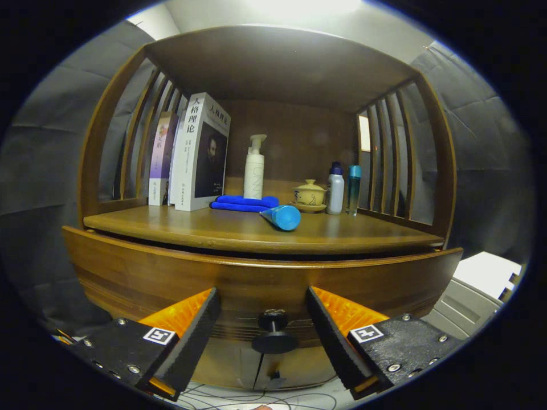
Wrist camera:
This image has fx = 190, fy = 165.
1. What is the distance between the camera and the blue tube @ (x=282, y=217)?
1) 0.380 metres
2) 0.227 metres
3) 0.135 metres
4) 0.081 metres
2
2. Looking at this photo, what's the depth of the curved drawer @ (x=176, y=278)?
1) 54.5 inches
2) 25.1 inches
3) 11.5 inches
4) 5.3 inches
4
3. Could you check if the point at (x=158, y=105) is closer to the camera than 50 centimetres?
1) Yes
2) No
1
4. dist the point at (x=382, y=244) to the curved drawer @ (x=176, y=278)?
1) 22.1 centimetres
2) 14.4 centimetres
1
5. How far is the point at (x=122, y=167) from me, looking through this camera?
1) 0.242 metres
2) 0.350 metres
1
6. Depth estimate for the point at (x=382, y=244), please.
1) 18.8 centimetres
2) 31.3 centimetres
1
